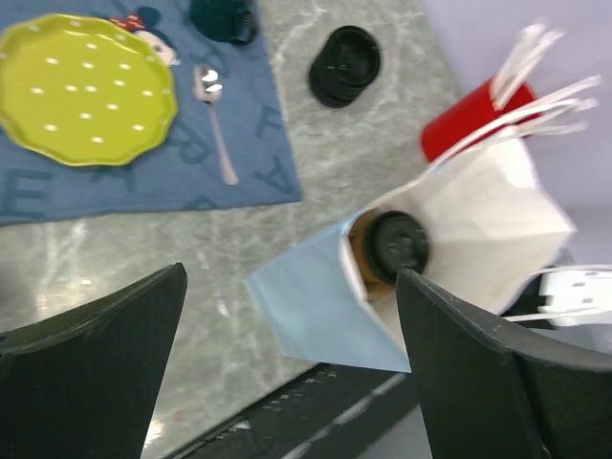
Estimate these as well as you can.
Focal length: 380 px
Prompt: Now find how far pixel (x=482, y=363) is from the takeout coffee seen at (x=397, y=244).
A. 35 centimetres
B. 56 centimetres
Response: A

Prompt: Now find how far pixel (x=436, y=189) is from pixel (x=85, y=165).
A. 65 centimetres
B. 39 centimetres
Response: B

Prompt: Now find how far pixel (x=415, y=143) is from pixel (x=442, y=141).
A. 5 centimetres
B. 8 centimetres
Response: A

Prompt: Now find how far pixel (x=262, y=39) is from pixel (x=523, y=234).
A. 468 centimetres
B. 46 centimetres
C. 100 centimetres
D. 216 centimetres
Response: B

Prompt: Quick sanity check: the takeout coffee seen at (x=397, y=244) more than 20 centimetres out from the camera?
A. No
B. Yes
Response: B

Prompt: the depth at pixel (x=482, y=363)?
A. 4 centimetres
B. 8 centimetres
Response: B

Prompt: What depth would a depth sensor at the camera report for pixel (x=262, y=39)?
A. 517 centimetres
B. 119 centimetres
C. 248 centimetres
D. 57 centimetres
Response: D

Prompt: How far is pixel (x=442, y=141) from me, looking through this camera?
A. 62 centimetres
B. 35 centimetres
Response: A

